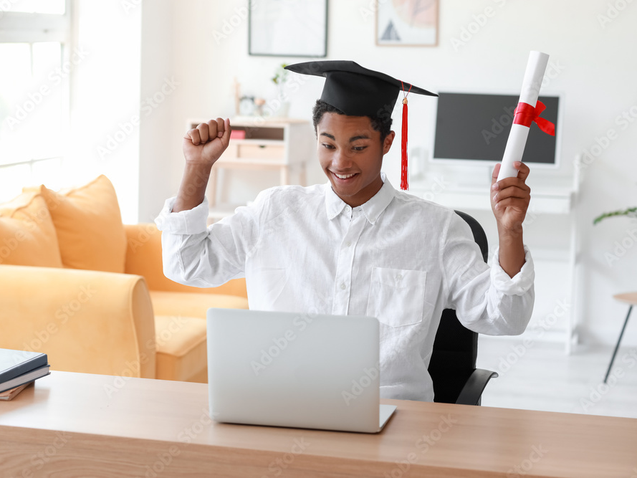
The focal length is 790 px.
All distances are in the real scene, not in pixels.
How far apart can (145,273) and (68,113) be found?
3.96 feet

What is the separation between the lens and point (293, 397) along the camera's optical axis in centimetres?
123

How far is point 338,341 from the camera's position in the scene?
118 centimetres

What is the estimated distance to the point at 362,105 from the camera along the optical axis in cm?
162

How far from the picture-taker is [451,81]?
4.41 metres

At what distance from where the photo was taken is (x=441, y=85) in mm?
4427

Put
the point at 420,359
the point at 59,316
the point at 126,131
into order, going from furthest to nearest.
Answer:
the point at 126,131, the point at 59,316, the point at 420,359

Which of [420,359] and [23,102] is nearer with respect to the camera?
[420,359]

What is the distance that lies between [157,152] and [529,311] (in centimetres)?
333

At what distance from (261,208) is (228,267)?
15cm

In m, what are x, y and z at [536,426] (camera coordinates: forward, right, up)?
(1.31, 0.36, -0.31)

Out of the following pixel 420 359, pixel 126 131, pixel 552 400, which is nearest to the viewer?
pixel 420 359

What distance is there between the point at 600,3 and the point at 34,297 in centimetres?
324

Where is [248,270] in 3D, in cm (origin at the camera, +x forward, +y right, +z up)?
(175, -15, -7)

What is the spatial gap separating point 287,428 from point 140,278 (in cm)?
133

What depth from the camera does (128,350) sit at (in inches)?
96.7

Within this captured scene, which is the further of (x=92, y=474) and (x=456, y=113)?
(x=456, y=113)

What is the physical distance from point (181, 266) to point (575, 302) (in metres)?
3.24

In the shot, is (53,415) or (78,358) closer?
(53,415)

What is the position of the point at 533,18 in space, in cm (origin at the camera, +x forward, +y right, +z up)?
(426, 116, 119)

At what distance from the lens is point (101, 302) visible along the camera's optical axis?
2.43 m

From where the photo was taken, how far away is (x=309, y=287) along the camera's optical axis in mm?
1696

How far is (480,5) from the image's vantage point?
430 centimetres
